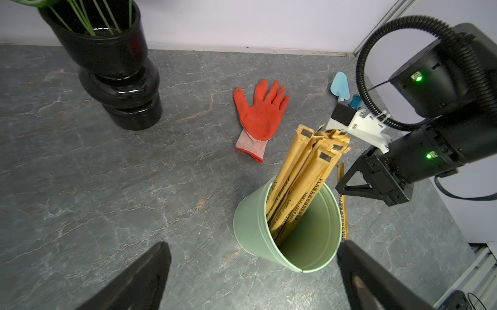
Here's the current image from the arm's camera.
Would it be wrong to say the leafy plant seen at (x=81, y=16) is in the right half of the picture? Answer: Yes
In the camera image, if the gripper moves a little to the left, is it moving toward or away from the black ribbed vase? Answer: Toward
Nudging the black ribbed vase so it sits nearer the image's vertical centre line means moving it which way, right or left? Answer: Right
